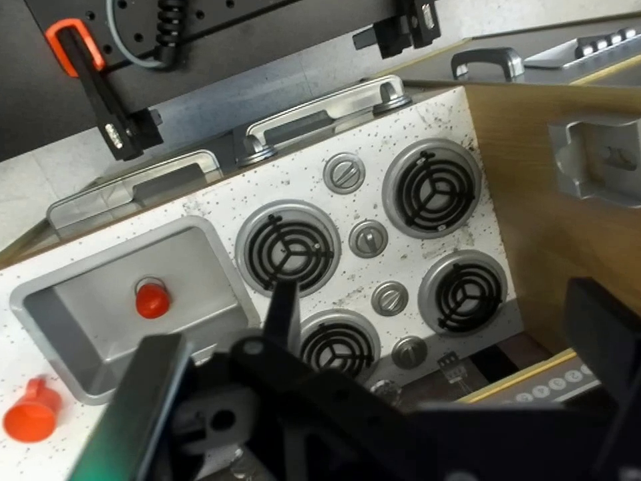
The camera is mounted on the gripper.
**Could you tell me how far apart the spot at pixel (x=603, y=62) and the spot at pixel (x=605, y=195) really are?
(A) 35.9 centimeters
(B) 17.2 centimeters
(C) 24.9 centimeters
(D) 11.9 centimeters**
B

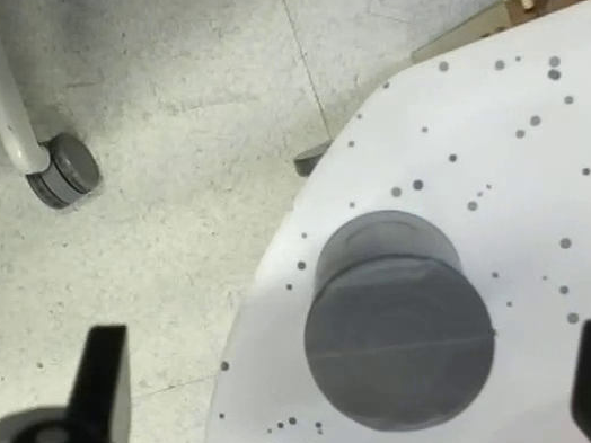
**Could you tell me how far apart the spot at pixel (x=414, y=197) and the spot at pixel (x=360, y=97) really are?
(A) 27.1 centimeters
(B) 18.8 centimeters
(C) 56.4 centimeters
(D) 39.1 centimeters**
C

